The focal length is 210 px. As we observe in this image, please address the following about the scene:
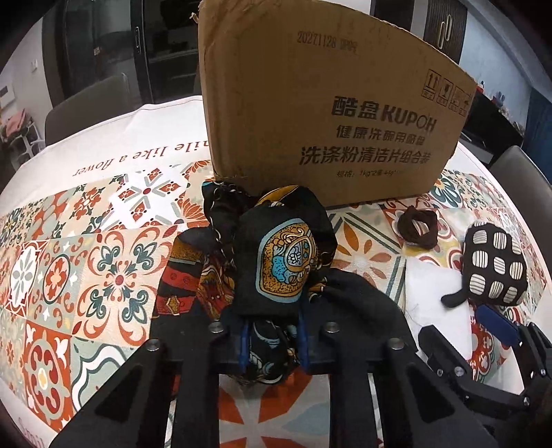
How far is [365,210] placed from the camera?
0.592 ft

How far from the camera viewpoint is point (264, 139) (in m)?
0.11

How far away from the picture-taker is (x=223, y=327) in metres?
0.08

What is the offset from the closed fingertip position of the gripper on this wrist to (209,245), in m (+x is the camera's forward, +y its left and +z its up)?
(-0.014, 0.036, 0.028)

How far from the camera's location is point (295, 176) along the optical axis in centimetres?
13.4

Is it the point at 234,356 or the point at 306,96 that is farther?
the point at 306,96

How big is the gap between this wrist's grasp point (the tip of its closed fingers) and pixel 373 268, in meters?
0.08

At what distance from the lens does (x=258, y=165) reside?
11.9cm

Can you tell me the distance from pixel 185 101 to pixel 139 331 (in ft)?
1.46

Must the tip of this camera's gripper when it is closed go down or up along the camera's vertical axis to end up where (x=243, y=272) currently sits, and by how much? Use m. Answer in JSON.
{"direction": "up", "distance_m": 0.018}

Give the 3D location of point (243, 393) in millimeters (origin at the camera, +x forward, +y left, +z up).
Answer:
(92, 17, -87)

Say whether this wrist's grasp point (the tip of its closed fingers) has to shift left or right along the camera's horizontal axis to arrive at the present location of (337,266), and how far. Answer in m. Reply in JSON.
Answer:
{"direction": "right", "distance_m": 0.045}

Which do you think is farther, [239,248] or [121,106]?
[121,106]

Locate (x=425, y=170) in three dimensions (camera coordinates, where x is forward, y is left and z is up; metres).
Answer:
(0.162, -0.150, 0.063)

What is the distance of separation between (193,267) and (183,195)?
0.316 ft

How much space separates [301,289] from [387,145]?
11.9 cm

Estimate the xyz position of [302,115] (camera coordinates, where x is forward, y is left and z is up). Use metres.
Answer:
(0.100, -0.016, 0.064)

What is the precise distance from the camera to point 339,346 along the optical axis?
66mm

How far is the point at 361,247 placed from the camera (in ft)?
0.51

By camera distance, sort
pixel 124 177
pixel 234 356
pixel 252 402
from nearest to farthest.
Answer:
pixel 234 356, pixel 252 402, pixel 124 177

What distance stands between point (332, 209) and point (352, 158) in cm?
5.4

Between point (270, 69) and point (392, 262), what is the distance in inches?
6.06

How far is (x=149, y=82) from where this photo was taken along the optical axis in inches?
36.14

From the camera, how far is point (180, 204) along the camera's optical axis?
174mm

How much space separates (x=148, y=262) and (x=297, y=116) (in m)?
0.14

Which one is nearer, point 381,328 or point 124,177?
point 381,328

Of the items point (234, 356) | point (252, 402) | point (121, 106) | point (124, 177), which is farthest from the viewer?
point (121, 106)
